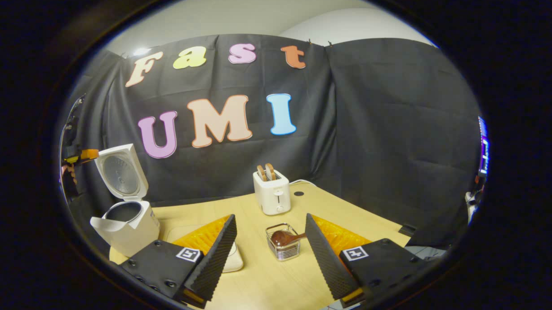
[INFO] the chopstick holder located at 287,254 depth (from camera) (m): 0.298
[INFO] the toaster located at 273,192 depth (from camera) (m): 0.517
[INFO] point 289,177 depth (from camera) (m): 0.889
